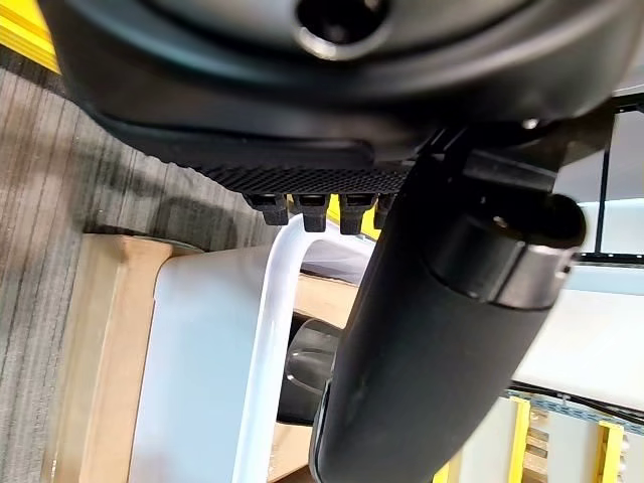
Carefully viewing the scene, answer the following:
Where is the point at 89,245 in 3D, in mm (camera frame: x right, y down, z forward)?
(-407, -14, 504)

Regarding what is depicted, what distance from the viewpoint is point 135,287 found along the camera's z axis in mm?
443

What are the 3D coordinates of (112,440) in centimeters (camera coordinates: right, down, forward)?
(-32.2, 27.0, 43.8)

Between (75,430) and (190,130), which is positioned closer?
(190,130)

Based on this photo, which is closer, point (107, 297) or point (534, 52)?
point (534, 52)

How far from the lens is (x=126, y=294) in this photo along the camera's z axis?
43.7 cm

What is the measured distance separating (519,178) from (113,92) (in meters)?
0.078

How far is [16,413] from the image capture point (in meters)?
0.461

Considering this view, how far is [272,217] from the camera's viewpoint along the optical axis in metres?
0.164

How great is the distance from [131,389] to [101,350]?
7.4 centimetres

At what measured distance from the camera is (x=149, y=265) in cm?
44.9

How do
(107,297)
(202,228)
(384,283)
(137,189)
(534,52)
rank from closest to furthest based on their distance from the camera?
(534,52) → (384,283) → (107,297) → (137,189) → (202,228)

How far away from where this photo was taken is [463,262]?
0.206 feet

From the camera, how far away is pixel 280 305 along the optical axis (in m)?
0.306

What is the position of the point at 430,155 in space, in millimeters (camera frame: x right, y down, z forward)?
(20, -21, 66)

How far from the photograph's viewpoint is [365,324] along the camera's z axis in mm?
85

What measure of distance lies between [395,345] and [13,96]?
0.651 metres

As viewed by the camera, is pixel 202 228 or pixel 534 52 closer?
pixel 534 52

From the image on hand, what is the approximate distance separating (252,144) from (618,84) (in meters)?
0.064

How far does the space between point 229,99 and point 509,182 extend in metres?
0.056

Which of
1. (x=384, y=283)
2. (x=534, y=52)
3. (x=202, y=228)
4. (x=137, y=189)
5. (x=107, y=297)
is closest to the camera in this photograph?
(x=534, y=52)

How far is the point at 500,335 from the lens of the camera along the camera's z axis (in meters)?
0.069

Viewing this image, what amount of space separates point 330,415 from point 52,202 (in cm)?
60.3
